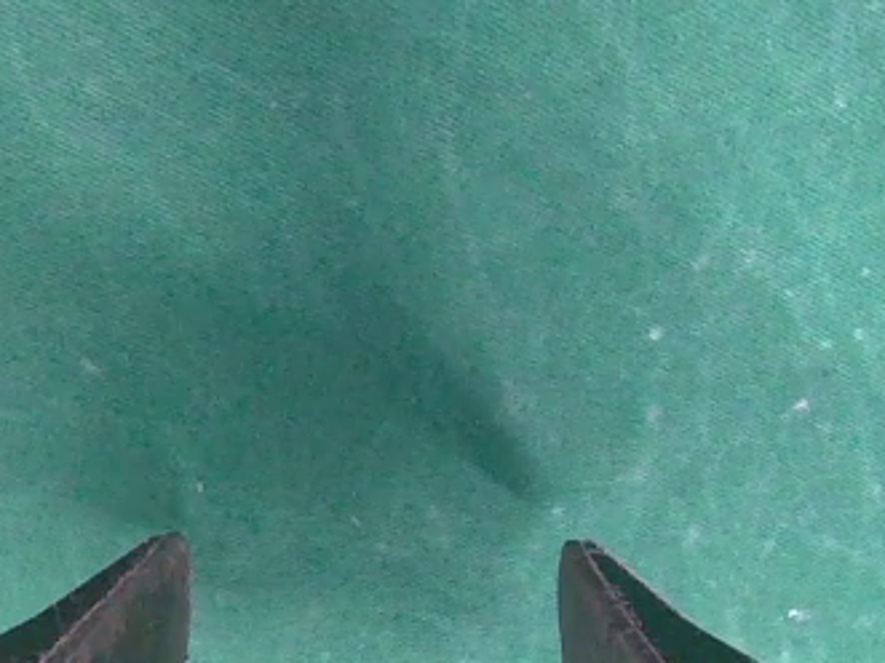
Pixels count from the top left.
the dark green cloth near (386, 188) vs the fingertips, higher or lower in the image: Higher.
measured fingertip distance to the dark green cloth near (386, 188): 2 in.
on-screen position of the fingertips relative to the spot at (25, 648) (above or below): Above.
